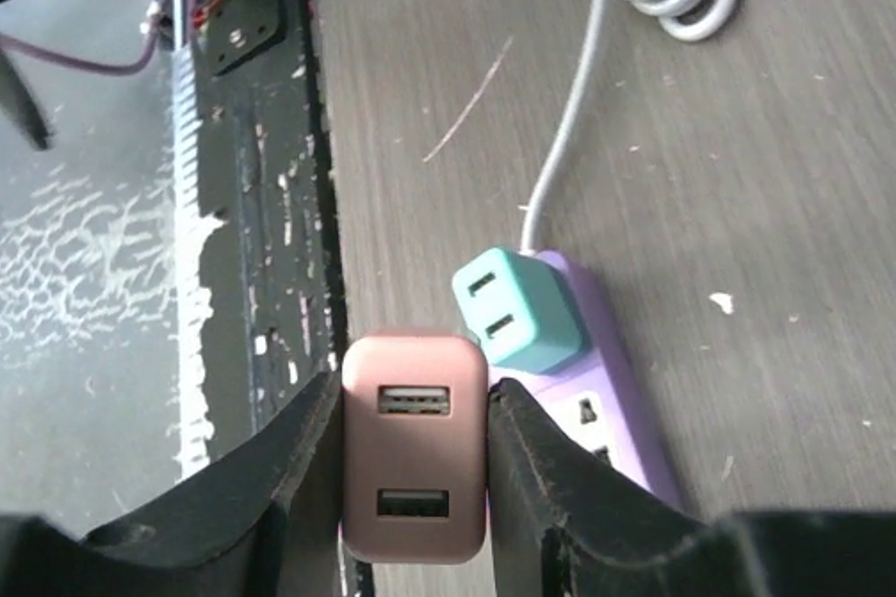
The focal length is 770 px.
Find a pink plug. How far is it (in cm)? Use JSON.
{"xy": [414, 469], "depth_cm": 13.3}
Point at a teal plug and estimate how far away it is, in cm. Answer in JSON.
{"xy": [512, 312], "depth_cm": 27.1}
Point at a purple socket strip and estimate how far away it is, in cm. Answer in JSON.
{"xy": [619, 419], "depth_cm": 28.8}
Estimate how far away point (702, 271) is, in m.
0.314
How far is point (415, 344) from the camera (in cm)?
13.3
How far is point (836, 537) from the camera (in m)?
0.033
